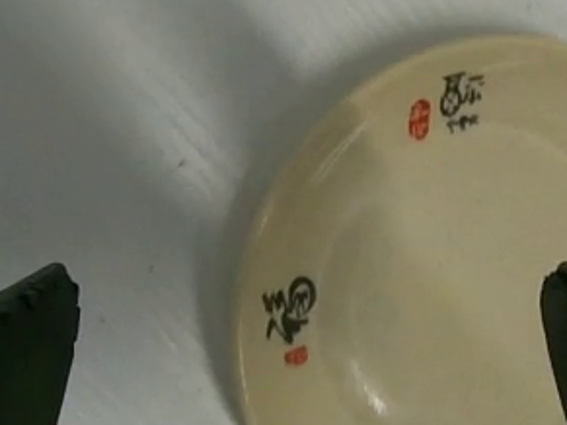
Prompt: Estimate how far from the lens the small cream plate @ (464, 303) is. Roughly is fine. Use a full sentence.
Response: Looking through the camera, the small cream plate @ (464, 303) is about 0.21 m away.

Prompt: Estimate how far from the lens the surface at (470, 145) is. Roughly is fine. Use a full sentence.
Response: Looking through the camera, the surface at (470, 145) is about 0.21 m away.

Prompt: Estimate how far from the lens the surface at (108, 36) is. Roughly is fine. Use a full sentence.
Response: Looking through the camera, the surface at (108, 36) is about 0.18 m away.

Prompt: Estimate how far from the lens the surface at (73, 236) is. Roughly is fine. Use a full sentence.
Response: Looking through the camera, the surface at (73, 236) is about 0.18 m away.

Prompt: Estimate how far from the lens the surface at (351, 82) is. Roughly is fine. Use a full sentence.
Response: Looking through the camera, the surface at (351, 82) is about 0.20 m away.

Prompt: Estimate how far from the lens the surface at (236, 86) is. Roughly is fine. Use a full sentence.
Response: Looking through the camera, the surface at (236, 86) is about 0.19 m away.

